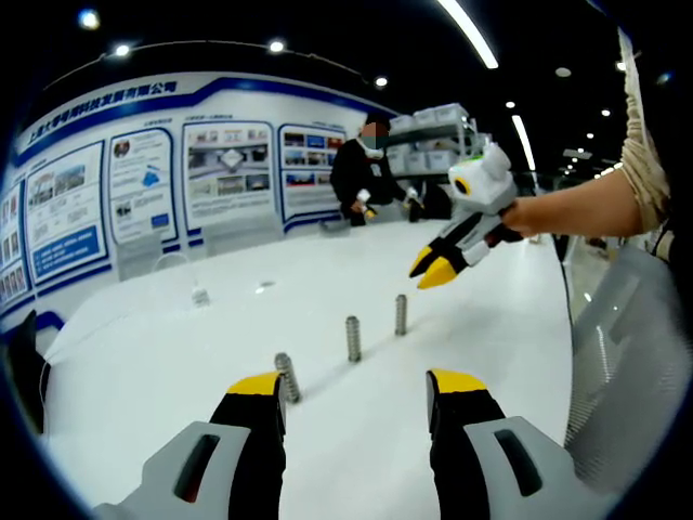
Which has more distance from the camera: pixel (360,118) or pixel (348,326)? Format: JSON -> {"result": "pixel (360,118)"}
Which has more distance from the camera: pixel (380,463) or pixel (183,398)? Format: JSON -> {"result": "pixel (183,398)"}
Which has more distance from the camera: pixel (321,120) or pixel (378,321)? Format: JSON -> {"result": "pixel (321,120)"}
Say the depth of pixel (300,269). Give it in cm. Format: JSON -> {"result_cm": 63.5}
